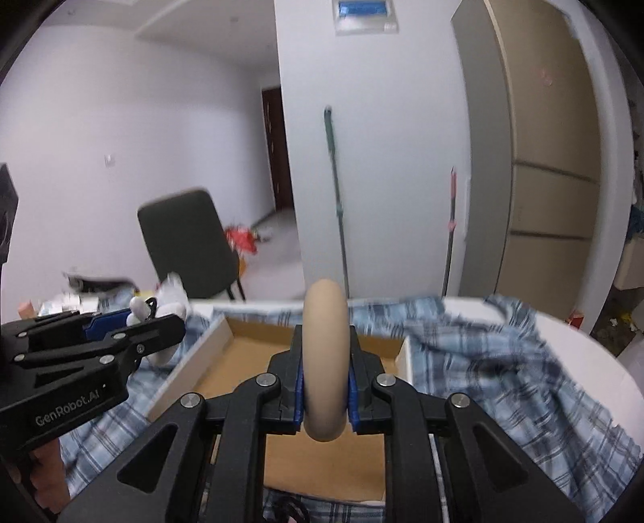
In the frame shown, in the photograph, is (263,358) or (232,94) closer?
(263,358)

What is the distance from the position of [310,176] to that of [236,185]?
207.7 cm

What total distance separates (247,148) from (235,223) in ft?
3.756

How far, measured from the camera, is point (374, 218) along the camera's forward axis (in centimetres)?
126.4

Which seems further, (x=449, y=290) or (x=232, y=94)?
(x=232, y=94)

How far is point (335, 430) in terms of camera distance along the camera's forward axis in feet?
0.255

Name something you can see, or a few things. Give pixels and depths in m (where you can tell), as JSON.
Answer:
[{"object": "white table", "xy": [584, 346]}, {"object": "beige round soft disc", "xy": [325, 354], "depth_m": 0.078}, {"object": "white plush", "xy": [170, 309]}]

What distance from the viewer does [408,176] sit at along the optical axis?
1.126 meters

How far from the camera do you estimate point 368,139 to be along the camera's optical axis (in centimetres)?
108.9

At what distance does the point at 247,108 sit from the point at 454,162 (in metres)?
3.171

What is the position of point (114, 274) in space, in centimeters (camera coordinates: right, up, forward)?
(-146.6, -4.5, 130.1)

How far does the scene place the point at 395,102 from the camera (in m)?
0.969

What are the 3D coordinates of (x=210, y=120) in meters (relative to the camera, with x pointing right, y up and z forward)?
(-1.250, 1.675, 2.235)

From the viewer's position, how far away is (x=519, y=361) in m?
0.184

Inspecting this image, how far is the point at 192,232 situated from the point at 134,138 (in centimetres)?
131.7

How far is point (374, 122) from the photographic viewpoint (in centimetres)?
104.0

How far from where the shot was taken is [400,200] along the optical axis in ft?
3.906

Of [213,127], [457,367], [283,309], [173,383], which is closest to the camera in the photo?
[173,383]
